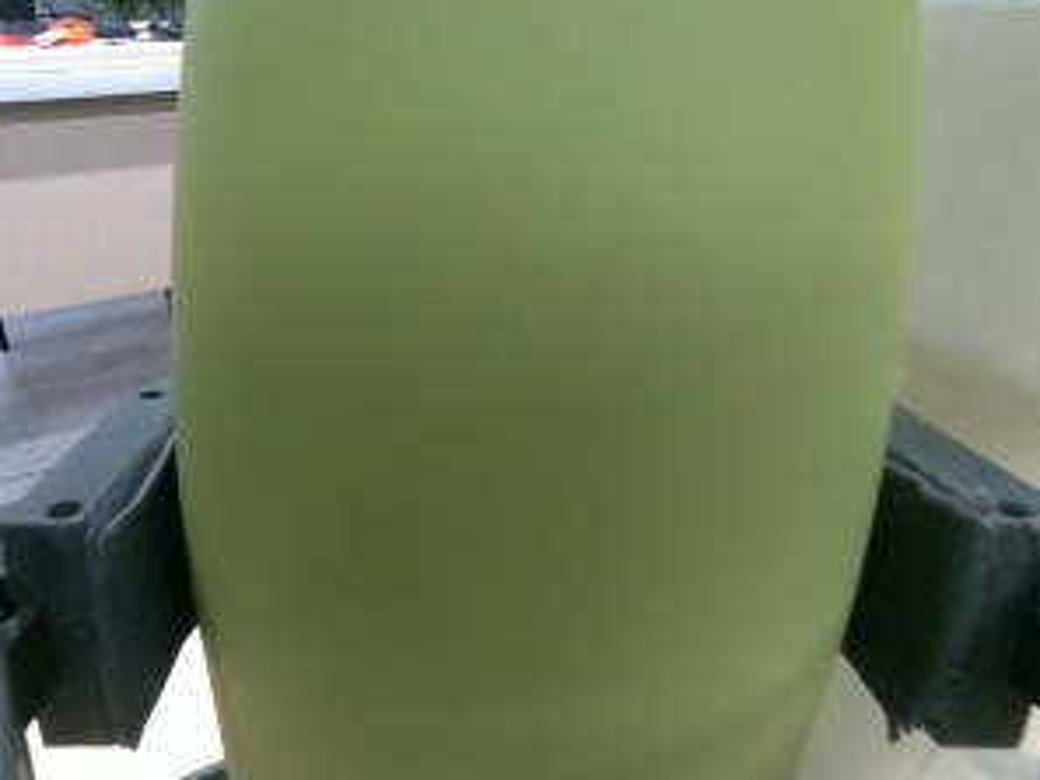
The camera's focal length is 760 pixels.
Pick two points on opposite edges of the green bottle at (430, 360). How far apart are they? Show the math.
True span: about 6.1 cm
Opposite edges: (176, 360), (894, 360)
Span in the image = 894 - 176 = 718 px
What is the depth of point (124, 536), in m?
0.070
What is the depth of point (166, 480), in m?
0.078
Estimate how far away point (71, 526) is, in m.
0.066
